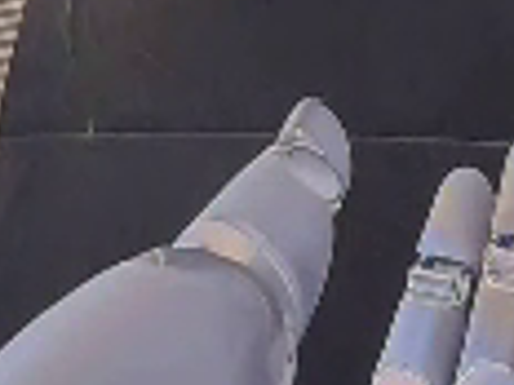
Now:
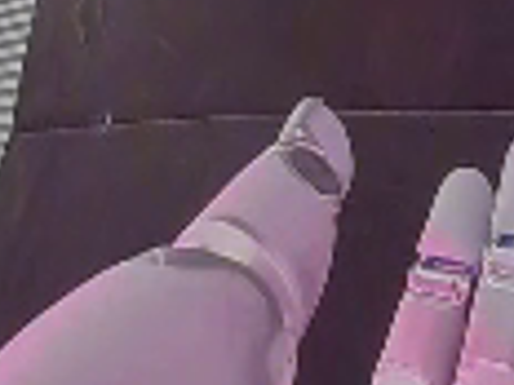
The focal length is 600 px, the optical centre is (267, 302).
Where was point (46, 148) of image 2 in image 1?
[30, 152]
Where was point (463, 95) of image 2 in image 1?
[443, 120]
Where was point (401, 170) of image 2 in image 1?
[387, 186]
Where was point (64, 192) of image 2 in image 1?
[46, 196]
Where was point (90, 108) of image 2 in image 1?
[75, 114]
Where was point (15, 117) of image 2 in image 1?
out of view
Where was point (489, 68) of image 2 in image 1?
[468, 96]
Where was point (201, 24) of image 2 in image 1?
[187, 37]
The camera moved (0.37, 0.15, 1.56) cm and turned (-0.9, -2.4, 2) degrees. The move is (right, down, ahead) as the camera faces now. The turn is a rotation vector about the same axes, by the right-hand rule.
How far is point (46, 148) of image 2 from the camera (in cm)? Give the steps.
Match in image 1: (30, 152)
Lens distortion: too large to triangulate
Depth ≈ 104.3 cm
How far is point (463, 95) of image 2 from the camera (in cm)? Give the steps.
Match in image 1: (443, 120)
Lens distortion: too large to triangulate
Depth ≈ 69.4 cm
